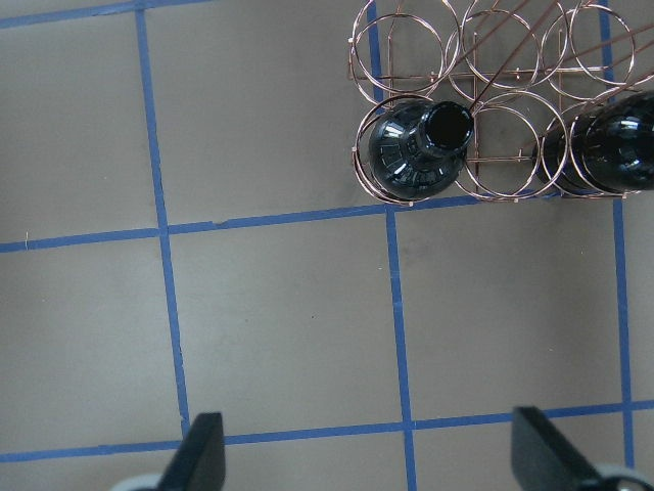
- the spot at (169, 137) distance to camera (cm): 50.0
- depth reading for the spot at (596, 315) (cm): 50.0
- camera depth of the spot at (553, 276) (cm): 49.8
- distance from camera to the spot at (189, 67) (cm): 49.4
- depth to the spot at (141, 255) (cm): 51.1
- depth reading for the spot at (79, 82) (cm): 49.8
